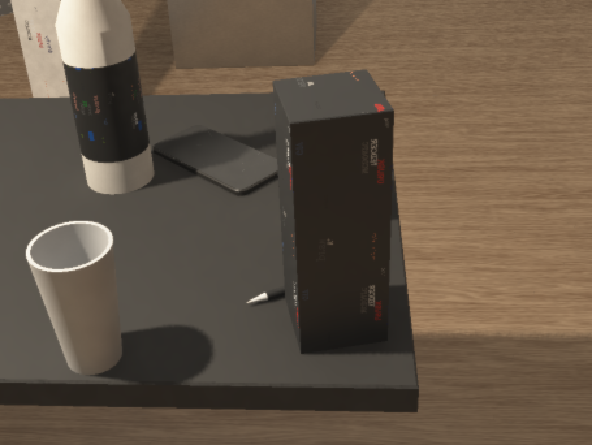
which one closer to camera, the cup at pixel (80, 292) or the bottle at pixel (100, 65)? The cup.
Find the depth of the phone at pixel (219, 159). About 36 in.
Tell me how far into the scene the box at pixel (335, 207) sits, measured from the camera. About 23 in.
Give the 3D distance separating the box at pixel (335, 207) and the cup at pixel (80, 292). About 8 in.
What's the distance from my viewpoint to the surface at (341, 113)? About 22 in.
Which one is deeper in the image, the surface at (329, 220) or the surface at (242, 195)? The surface at (242, 195).
